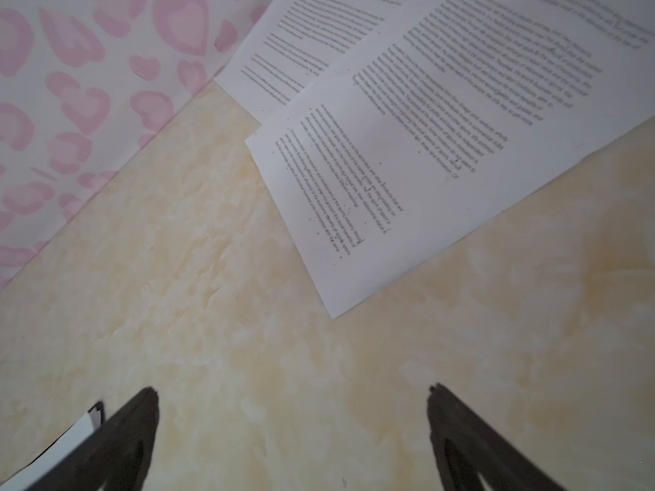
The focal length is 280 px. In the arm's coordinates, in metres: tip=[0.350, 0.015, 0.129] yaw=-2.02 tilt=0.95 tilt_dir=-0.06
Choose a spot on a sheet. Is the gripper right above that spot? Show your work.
Sheet: at (489, 87)
Spot straight below the gripper: (368, 381)
Error right in the image ~ 0.115 m
Error up in the image ~ 0.194 m
Image right, in the arm's axes = (cos(yaw), sin(yaw)) = (cos(-2.02), sin(-2.02)) = (-0.434, -0.901)
Image up, in the arm's axes = (-sin(yaw), cos(yaw)) = (0.901, -0.434)
Move = error right * image right + error up * image up = 0.115 * (-0.434, -0.901) + 0.194 * (0.901, -0.434) = (0.125, -0.188) m
Target = tip + move = (0.350, 0.015) + (0.125, -0.188) = (0.475, -0.173) m
Distance to move = sqrt(0.125**2 + (-0.188)**2) = 0.226 m
Lined up (within 0.02 m)? 0.226 >= 0.02, so no
